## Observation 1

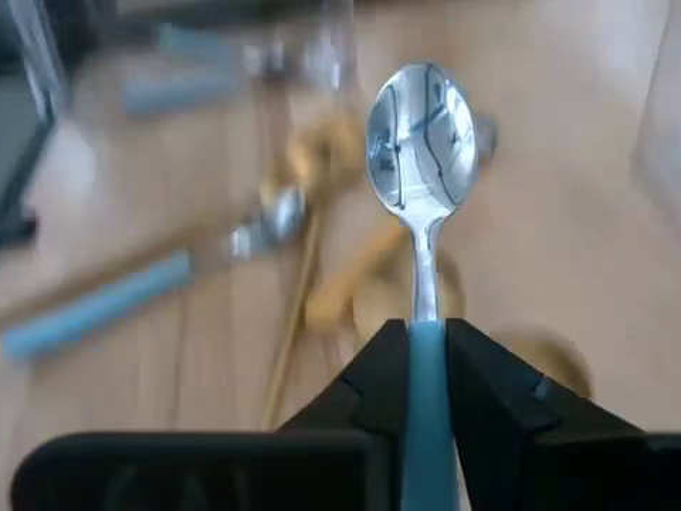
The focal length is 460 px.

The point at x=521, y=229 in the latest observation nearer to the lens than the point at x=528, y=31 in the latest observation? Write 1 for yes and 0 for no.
1

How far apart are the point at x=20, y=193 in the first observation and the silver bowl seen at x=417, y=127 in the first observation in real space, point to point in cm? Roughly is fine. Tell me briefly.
Approximately 32cm.

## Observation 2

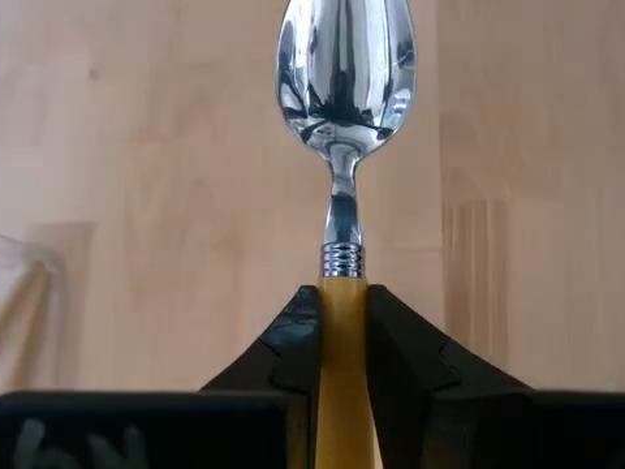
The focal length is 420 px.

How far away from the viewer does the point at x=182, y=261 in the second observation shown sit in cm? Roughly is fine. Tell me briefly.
Somewhere near 21cm.

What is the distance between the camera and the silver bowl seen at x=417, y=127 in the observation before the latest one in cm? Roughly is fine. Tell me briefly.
Maybe 12cm.

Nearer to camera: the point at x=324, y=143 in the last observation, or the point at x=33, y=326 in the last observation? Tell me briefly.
Should be the point at x=324, y=143 in the last observation.

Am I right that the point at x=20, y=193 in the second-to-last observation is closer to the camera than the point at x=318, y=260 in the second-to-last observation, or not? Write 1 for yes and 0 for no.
0

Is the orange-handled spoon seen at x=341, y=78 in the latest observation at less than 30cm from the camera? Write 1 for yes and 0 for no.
1

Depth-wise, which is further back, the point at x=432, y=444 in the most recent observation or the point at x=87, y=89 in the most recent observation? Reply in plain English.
Looks like the point at x=87, y=89 in the most recent observation.

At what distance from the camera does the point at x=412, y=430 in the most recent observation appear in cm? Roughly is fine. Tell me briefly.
7cm or so.

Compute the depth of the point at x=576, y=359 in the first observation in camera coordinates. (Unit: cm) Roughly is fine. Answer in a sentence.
It's 18cm away.

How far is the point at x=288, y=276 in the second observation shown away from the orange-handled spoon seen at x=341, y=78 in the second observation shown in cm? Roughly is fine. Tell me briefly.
approx 10cm

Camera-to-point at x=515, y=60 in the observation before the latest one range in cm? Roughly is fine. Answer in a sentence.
I'd say 35cm.

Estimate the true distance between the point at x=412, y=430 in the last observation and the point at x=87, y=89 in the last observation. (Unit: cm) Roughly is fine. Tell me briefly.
Looks like 26cm.

